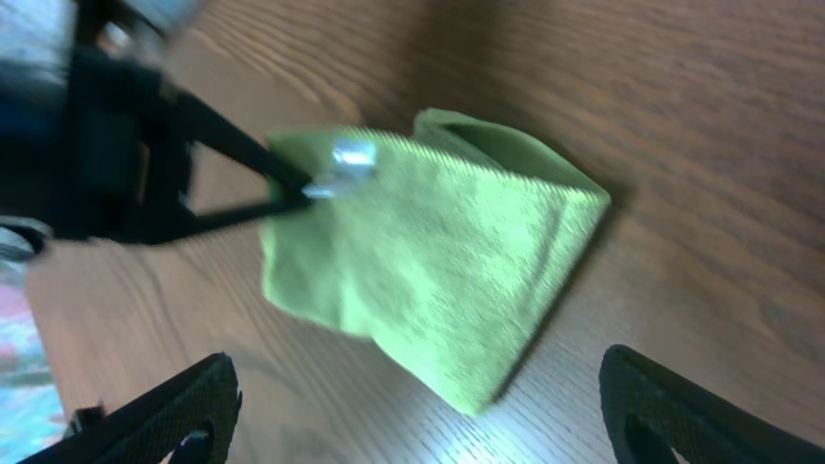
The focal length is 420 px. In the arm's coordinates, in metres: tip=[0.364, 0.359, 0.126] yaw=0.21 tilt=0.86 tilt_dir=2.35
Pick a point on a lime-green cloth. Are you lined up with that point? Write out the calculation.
Lime-green cloth: at (422, 263)
Spot straight below the gripper: (554, 362)
Gap right in the image ≈ -0.054 m
Gap up in the image ≈ 0.048 m
Image right, in the arm's axes = (cos(yaw), sin(yaw)) = (cos(0.21), sin(0.21)) = (0.978, 0.208)
Image up, in the arm's axes = (-sin(yaw), cos(yaw)) = (-0.208, 0.978)
Move = gap right × image right + gap up × image up = -0.054 × (0.978, 0.208) + 0.048 × (-0.208, 0.978) = (-0.063, 0.036) m
Goal = tip + move = (0.364, 0.359) + (-0.063, 0.036) = (0.301, 0.395) m
Distance to move = √((-0.063)² + 0.036²) = 0.073 m
Lined up (within 0.02 m)? 0.073 ≥ 0.02, so no
